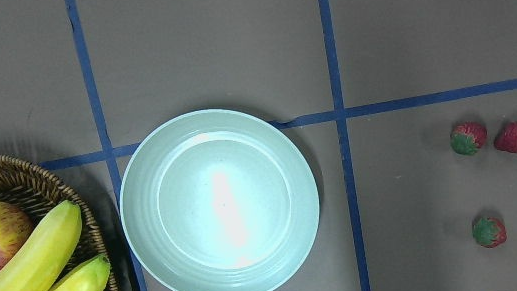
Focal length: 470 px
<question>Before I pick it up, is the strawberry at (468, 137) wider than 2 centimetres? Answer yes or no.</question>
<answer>yes</answer>
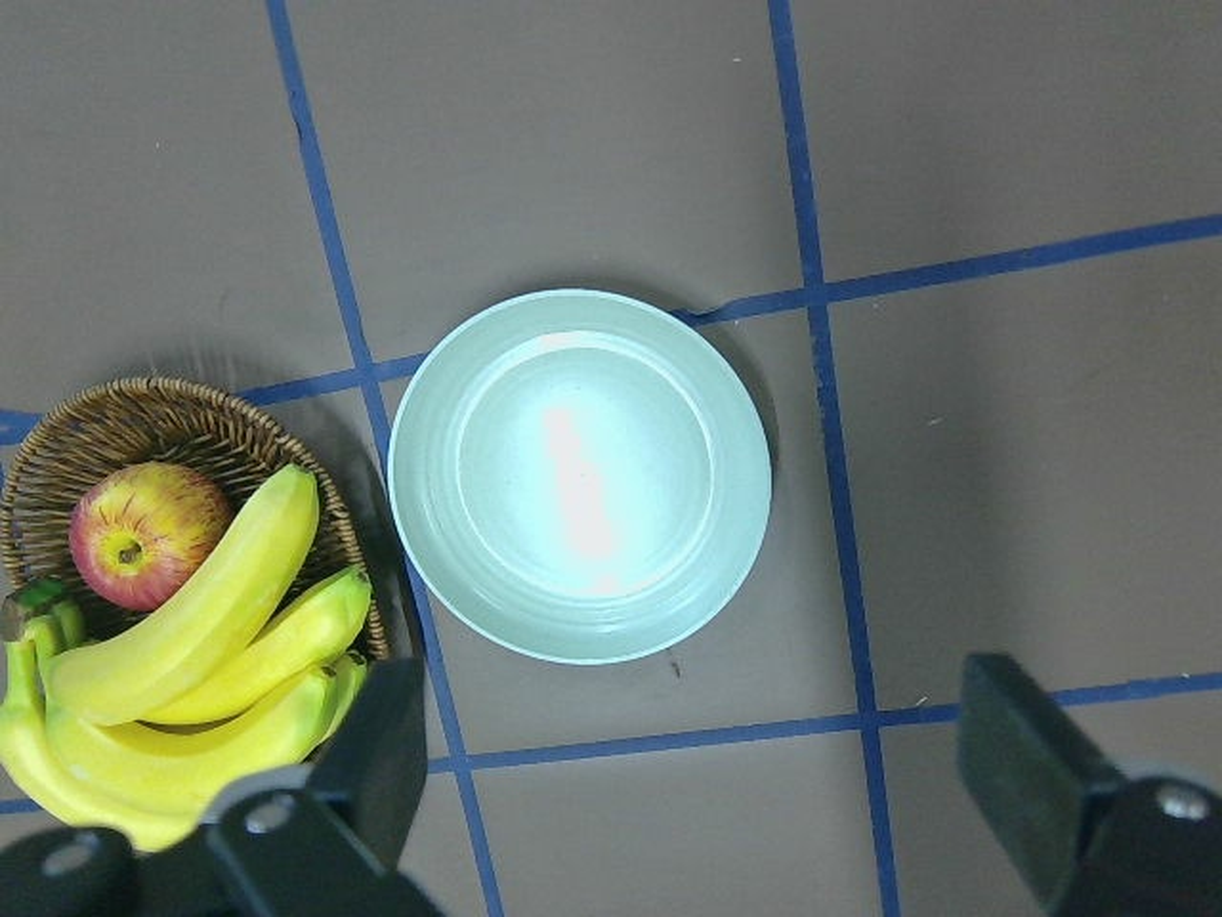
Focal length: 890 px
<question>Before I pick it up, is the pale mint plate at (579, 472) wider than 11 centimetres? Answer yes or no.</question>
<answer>yes</answer>
